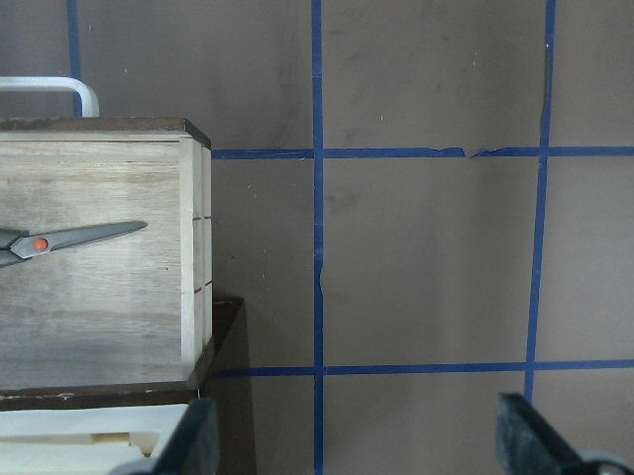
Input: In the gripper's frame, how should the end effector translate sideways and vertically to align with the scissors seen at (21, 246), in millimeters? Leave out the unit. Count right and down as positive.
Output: (-248, -31)
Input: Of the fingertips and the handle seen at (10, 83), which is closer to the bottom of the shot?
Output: the fingertips
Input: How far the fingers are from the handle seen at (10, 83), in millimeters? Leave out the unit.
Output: 330
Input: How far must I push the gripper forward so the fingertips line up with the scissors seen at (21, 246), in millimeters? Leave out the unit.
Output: 203
